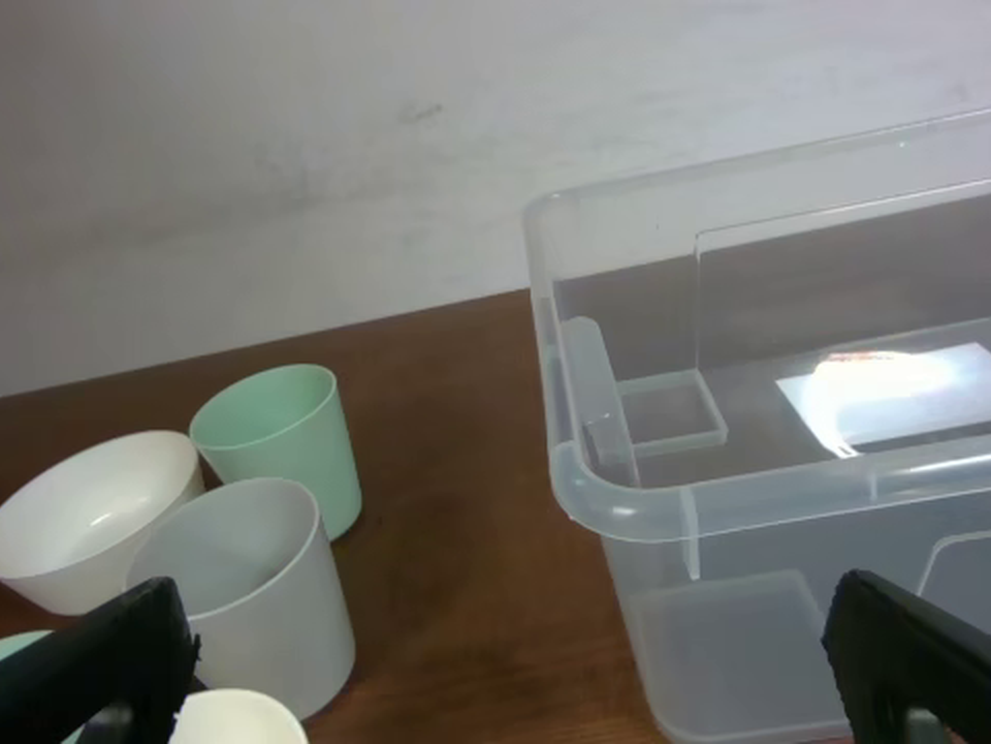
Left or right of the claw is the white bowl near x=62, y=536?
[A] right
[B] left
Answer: B
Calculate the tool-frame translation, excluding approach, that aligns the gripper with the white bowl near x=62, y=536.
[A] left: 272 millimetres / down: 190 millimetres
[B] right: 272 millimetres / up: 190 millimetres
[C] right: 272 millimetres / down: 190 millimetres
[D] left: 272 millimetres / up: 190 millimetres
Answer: A
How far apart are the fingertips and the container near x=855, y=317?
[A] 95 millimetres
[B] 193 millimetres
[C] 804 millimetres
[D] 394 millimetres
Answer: D
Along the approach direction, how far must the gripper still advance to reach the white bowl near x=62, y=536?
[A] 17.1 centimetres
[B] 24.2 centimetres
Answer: B
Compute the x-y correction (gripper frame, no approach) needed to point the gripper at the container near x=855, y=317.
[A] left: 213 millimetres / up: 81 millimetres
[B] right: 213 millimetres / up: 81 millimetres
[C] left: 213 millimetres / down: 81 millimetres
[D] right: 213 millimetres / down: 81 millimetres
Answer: D
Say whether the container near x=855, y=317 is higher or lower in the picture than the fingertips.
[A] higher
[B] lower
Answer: A
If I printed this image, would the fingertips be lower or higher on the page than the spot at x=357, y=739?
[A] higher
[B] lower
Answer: A
